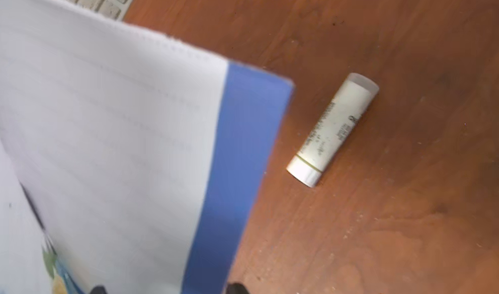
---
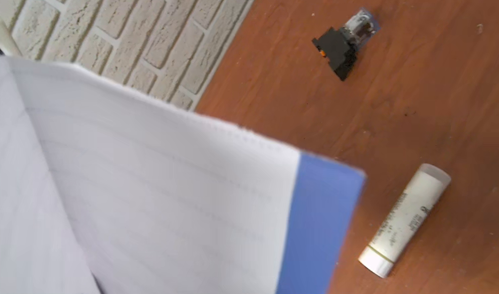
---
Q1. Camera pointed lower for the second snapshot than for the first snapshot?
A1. No.

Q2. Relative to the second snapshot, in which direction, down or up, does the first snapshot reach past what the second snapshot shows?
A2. Down.

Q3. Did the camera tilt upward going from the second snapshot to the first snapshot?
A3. No.

